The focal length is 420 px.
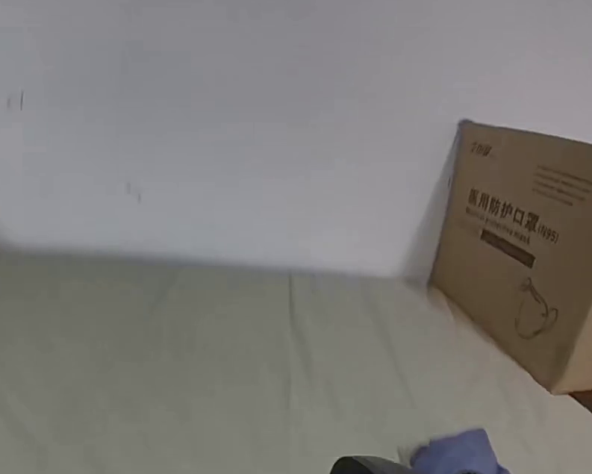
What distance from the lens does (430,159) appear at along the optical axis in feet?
4.091

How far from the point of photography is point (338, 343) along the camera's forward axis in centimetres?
82.3

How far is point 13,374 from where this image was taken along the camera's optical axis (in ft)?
1.623

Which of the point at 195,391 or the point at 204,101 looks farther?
the point at 204,101

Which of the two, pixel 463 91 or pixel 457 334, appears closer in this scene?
pixel 457 334

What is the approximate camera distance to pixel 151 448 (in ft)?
1.474

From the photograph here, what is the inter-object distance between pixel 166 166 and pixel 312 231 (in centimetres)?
43.8

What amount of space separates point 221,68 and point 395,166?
1.812 feet

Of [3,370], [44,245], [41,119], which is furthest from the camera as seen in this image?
[44,245]

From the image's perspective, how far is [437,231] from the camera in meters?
1.326

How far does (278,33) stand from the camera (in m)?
1.026

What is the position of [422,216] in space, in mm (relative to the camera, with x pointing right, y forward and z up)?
(394, 1295, 66)

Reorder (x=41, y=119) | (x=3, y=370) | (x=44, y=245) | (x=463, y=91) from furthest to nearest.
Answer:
(x=463, y=91), (x=44, y=245), (x=41, y=119), (x=3, y=370)

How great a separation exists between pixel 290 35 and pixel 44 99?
654 millimetres

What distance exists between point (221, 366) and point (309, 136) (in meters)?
0.682

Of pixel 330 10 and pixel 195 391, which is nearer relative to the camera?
pixel 195 391

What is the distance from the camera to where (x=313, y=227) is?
47.39 inches

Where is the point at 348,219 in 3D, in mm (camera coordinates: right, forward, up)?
(151, 1226, 51)

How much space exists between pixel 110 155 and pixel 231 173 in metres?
0.318

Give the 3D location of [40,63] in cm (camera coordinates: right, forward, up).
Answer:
(-60.4, 87.2, 46.1)

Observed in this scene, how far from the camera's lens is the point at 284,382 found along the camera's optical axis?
2.162 feet

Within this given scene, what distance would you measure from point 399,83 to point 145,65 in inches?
26.97

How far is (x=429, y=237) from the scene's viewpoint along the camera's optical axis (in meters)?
1.324
